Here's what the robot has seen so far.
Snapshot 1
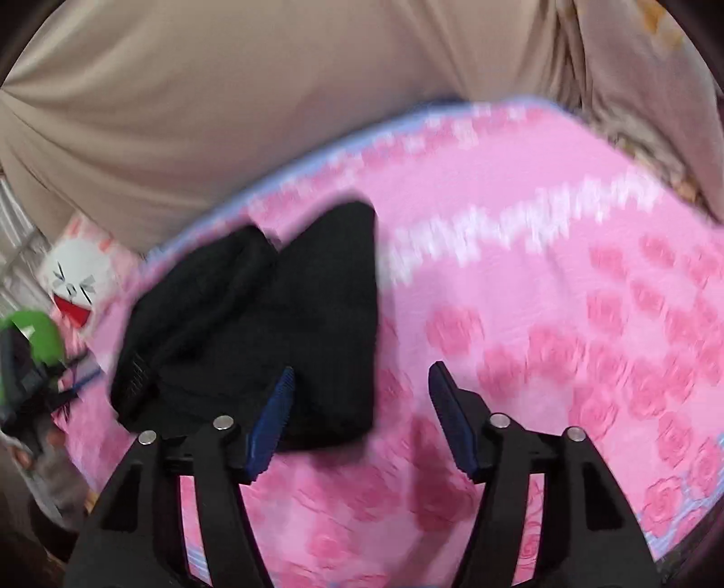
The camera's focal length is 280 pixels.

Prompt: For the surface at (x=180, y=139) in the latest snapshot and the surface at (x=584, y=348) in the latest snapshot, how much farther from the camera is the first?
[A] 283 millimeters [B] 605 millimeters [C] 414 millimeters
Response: A

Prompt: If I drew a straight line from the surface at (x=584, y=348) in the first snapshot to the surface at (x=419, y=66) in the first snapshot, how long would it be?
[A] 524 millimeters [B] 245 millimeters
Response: A

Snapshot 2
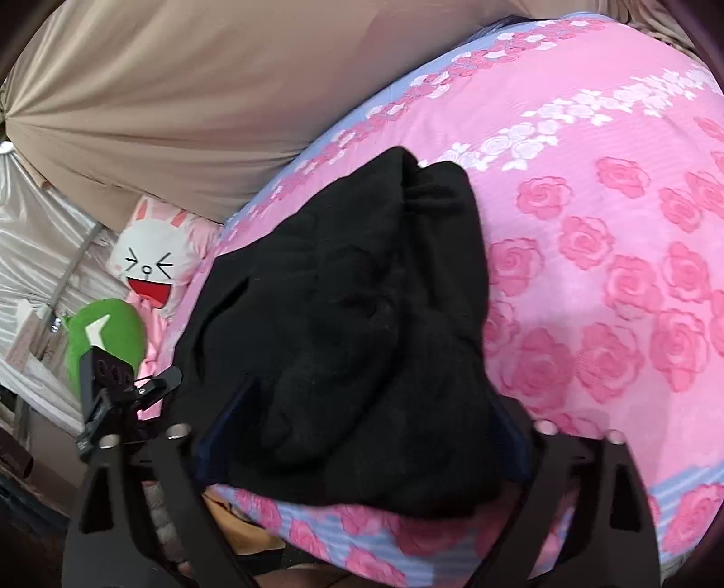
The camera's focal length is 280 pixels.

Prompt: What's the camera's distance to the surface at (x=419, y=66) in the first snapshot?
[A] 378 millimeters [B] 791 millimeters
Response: A

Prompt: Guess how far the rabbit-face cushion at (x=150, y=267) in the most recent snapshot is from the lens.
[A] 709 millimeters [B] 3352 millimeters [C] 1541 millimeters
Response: A

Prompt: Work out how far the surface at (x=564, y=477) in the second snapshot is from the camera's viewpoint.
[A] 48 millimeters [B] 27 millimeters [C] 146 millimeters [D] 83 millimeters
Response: A

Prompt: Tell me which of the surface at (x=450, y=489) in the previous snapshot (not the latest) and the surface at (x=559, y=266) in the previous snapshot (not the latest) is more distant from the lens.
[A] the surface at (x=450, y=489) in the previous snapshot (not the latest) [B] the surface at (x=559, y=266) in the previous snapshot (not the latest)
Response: B

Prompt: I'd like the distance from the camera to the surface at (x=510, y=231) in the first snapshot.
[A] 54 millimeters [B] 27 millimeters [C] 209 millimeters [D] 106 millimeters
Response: C

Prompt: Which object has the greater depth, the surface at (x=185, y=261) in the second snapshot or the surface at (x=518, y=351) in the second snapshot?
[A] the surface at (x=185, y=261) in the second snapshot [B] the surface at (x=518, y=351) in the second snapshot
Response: A

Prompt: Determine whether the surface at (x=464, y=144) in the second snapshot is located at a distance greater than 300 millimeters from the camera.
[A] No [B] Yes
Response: A

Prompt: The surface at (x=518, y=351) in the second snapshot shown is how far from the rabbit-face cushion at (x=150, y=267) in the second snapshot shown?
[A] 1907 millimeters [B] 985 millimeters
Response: B

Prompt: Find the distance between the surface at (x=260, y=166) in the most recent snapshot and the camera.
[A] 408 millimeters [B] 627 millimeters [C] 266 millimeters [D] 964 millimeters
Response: B

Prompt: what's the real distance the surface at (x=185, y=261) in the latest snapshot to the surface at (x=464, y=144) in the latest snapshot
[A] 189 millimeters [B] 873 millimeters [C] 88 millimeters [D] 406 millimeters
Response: B

